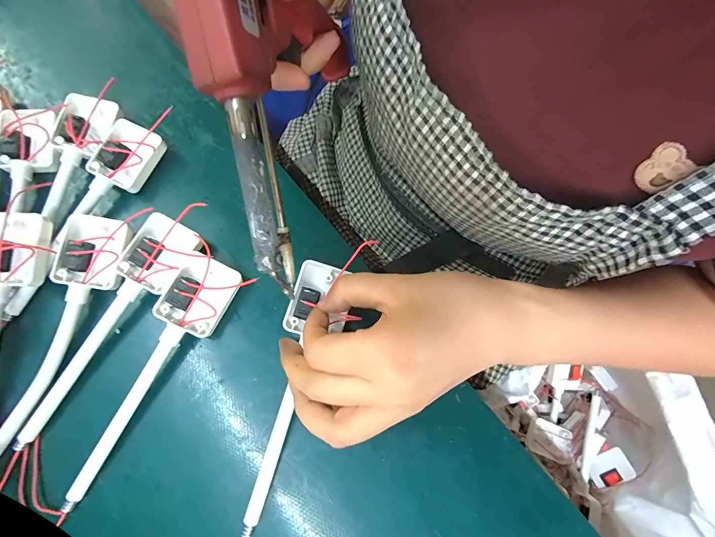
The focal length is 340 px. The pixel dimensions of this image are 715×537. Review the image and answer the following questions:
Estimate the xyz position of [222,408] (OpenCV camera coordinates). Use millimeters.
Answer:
(-84, 87, 212)

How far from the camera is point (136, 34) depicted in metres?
0.32

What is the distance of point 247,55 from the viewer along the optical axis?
14.6cm

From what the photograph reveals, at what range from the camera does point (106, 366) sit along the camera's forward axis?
224 mm

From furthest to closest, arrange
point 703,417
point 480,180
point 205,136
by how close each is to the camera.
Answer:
point 703,417, point 205,136, point 480,180

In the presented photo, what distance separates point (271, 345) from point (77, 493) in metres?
0.13

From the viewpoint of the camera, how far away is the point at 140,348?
0.23m

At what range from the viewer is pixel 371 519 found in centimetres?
19.6

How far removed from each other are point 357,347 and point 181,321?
0.408 feet

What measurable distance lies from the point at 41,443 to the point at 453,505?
0.796 feet

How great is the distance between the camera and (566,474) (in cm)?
41.9

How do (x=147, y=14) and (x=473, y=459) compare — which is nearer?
(x=473, y=459)

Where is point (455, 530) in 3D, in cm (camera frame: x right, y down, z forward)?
(5.5, 14.9, 19.4)

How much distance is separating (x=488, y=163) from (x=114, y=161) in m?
0.26

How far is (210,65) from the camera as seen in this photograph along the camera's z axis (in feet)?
0.47

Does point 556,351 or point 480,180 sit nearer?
point 480,180

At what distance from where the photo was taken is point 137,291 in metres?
0.22

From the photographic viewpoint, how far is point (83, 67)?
302mm

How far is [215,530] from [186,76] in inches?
13.29

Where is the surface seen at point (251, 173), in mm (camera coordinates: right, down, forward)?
(-50, -45, 161)

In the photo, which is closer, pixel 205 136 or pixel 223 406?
pixel 223 406

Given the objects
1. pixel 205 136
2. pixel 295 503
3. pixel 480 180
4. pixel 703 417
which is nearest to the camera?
pixel 480 180

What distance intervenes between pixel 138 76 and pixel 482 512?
412mm
